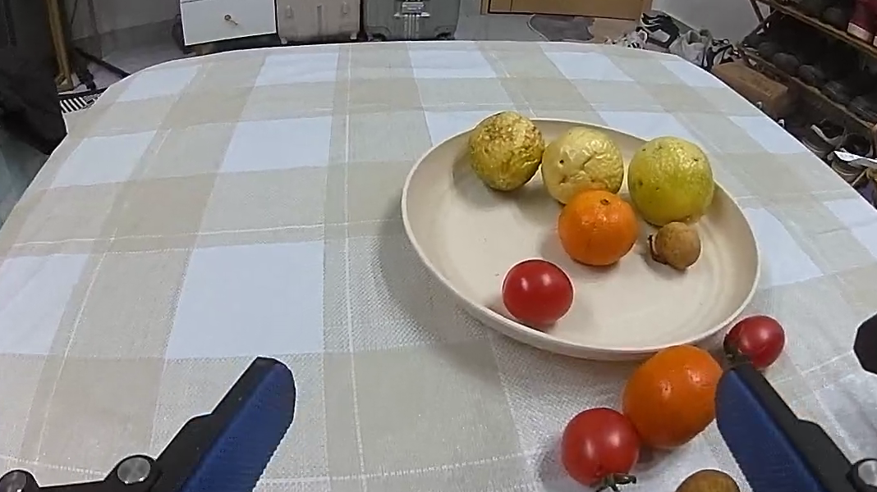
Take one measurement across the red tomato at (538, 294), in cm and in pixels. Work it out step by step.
Physical span ≈ 4.0 cm
Edges: (503, 278), (570, 308)
Span in pixels = √((570 − 503)² + (308 − 278)²) = 73 px
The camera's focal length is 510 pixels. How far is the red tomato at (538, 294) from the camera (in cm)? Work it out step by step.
Distance from the camera = focal length × physical span / span in pixels = 510 × 4.0 / 73 = 27.9 cm
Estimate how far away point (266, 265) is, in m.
0.30
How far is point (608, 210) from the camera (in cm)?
31.1
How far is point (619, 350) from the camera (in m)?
0.24
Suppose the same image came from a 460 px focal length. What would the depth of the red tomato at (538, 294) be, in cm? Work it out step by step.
Distance from the camera = focal length × physical span / span in pixels = 460 × 4.0 / 73 = 25.2 cm
